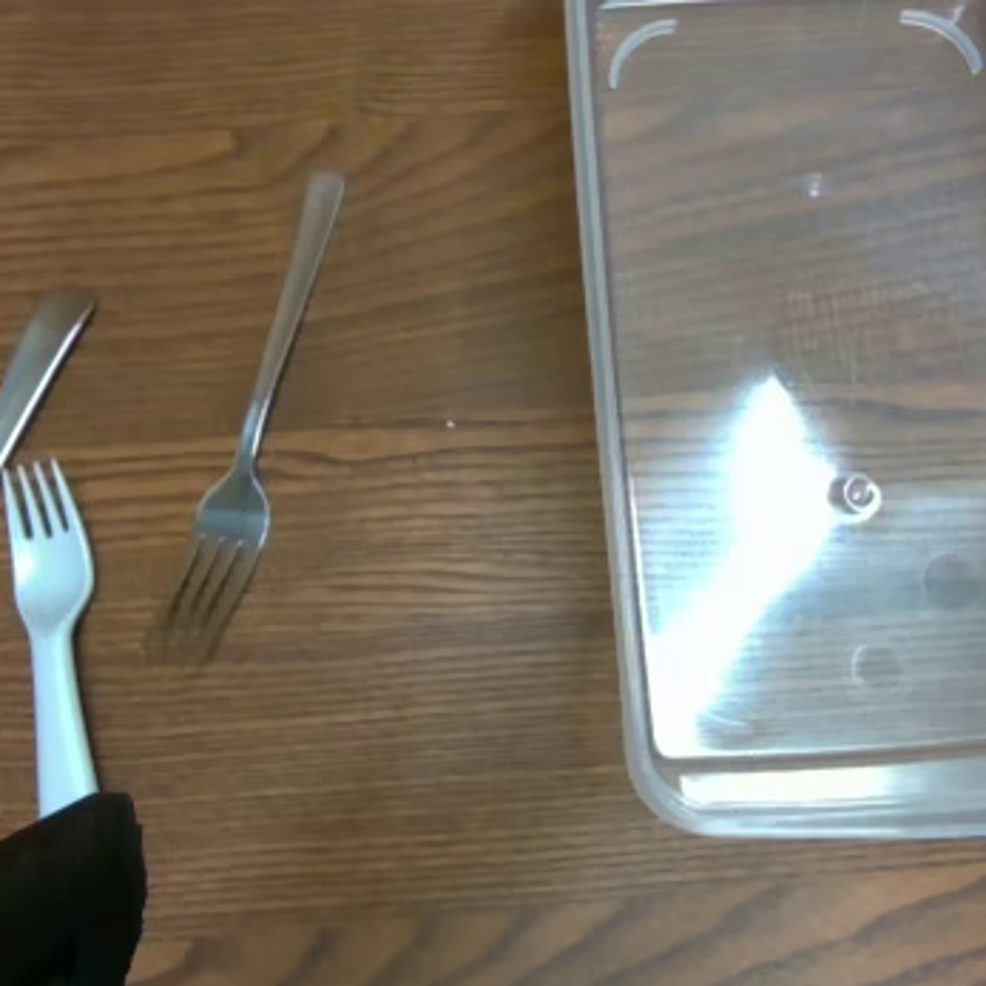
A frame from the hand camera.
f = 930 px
Suppose a half-photo thumbnail must exclude the silver handle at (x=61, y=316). Which half, right or left, should it show? Right
Which way should a virtual pan shift the view, right or left, so that the silver handle drifts toward the edge? Right
